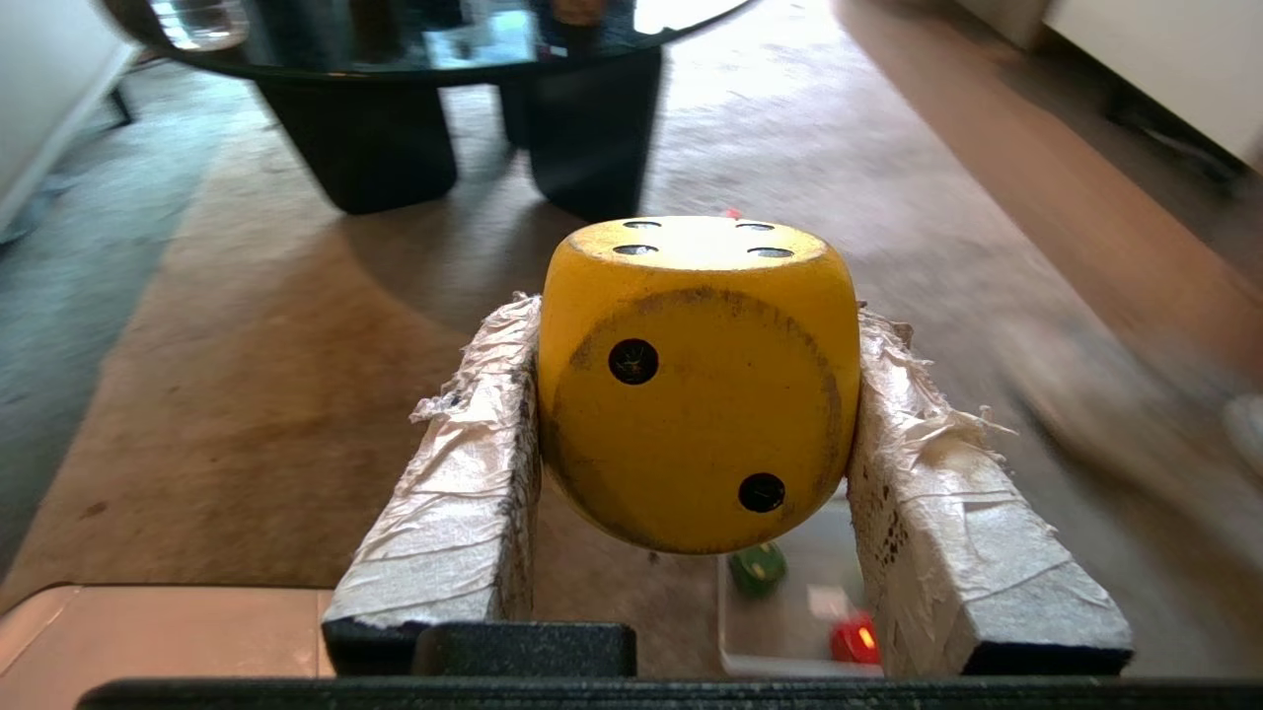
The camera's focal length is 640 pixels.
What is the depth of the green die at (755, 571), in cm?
73.1
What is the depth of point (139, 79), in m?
1.486
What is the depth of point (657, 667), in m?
0.669
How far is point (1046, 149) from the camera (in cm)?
132.6
